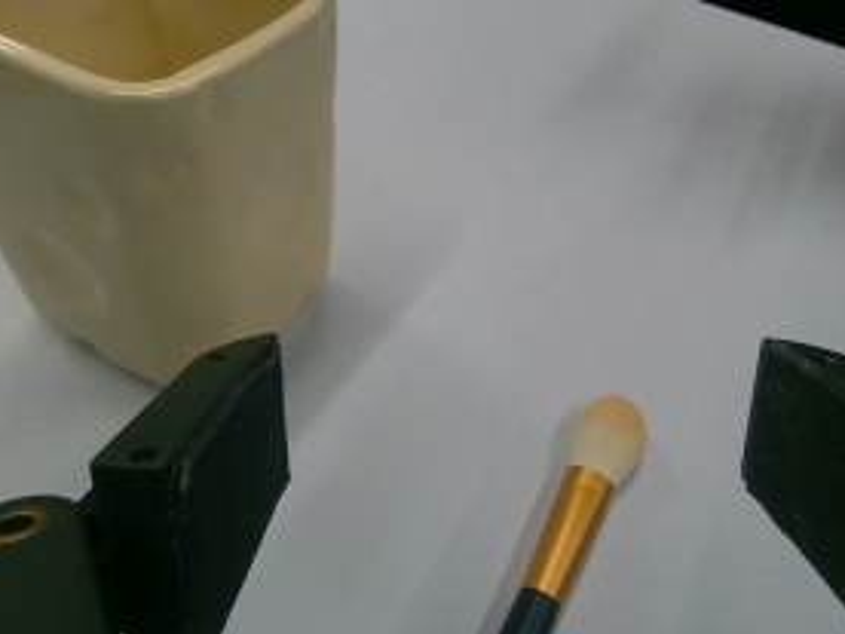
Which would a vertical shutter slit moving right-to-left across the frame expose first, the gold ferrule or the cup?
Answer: The gold ferrule.
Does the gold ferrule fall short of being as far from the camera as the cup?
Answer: No.
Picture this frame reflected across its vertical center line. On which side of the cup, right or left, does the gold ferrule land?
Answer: Left.
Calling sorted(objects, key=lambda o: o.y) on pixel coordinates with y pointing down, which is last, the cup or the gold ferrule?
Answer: The gold ferrule.
